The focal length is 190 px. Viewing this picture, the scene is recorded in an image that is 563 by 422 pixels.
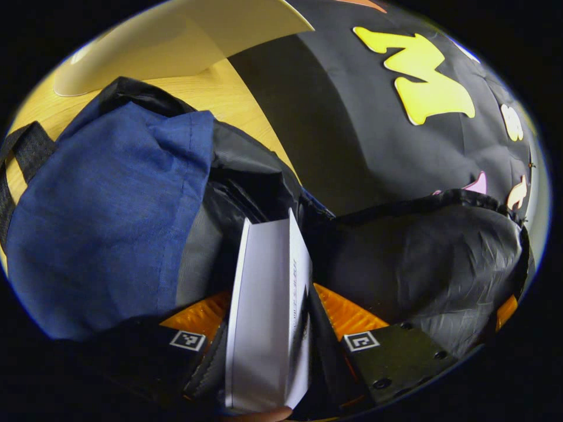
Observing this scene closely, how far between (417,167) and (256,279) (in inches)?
18.73

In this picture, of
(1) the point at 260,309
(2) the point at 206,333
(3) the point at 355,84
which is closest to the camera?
(2) the point at 206,333

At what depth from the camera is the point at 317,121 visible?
1.213 ft

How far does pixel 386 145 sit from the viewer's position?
1.186 ft

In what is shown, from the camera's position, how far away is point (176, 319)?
2.78 inches

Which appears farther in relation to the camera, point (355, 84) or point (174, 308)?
point (355, 84)

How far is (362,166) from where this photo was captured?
41.2cm

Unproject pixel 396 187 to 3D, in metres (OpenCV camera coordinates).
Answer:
(0.302, -0.072, 0.417)

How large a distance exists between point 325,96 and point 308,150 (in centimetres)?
16.1

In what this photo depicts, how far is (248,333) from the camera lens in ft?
0.254

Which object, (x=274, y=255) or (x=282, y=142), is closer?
(x=274, y=255)

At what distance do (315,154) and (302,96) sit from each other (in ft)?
0.543

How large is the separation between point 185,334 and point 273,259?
6.9 centimetres

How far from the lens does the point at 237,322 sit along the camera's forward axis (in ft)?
0.273

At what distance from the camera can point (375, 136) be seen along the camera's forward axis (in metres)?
0.357

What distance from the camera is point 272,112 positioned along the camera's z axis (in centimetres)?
37.8

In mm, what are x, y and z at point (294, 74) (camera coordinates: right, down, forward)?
(30, -337, 299)

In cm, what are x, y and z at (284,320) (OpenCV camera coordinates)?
(0.2, 6.2, 7.9)

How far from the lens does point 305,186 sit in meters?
0.507

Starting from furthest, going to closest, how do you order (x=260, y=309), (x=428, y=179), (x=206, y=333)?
1. (x=428, y=179)
2. (x=260, y=309)
3. (x=206, y=333)

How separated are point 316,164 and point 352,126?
0.144 m

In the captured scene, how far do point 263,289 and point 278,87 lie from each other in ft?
1.422

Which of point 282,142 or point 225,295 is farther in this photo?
point 282,142
